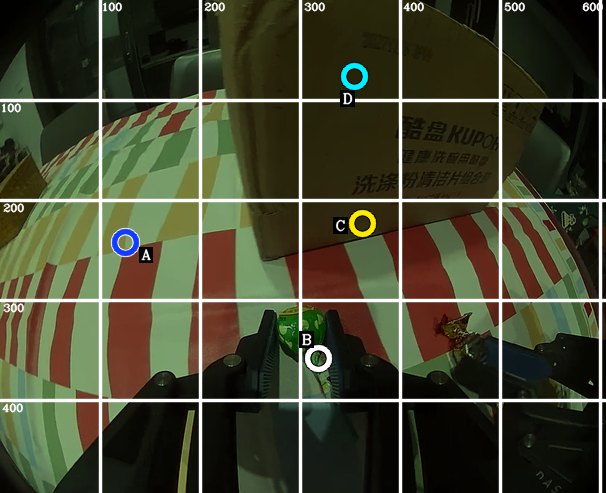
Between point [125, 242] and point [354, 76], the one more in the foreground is point [354, 76].
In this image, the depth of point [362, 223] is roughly fourteen centimetres.
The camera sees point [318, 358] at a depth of eleven centimetres.
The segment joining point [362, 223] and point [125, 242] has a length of nineteen centimetres.
